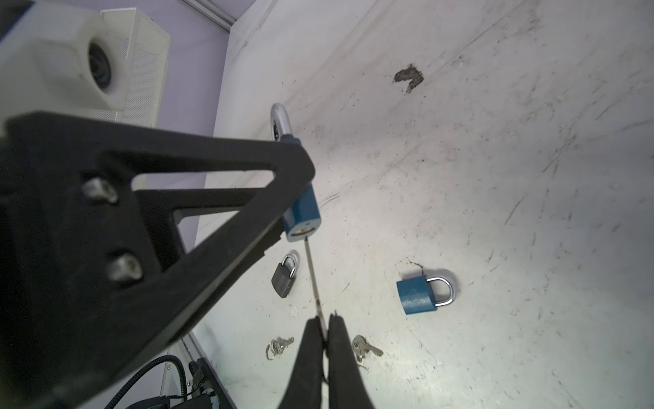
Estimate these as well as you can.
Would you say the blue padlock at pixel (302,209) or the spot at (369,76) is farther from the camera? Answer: The spot at (369,76).
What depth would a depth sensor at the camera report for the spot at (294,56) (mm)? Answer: 370 millimetres.
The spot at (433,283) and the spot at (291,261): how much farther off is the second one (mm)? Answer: 125 millimetres.
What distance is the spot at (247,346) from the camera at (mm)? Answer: 352 millimetres.
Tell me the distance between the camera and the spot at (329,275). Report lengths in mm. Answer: 258 millimetres.
